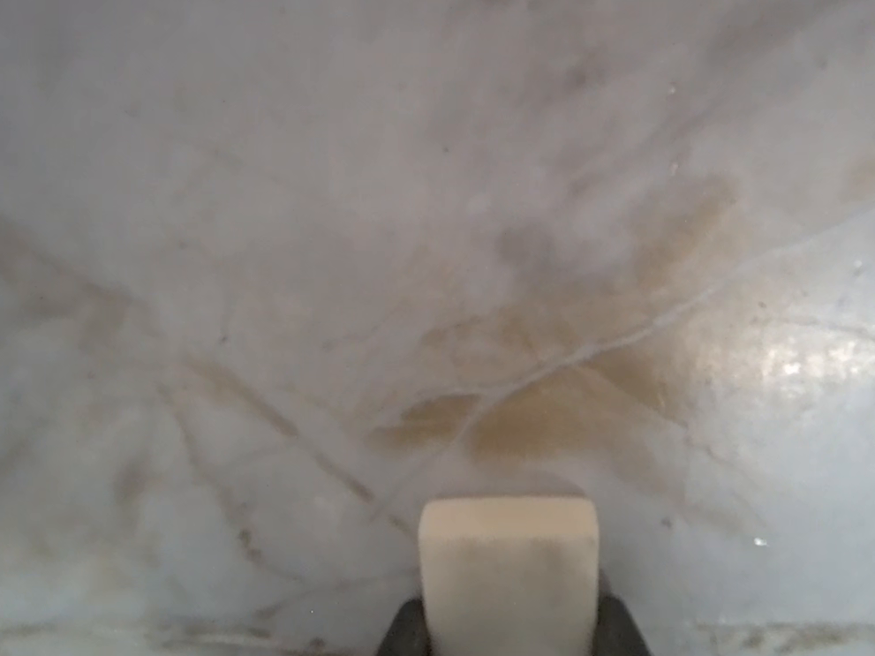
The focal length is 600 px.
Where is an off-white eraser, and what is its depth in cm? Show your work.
Location: (505, 549)
Edges: (432, 645), (591, 645)
Apparent span = 591 - 432 = 159 px
Actual span ~ 2.2 cm
Depth = focal length * actual span / apparent span = 600 * 2.2 / 159 = 8.3 cm
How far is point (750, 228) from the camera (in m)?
0.074
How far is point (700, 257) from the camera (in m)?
0.075
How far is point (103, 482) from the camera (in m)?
0.084
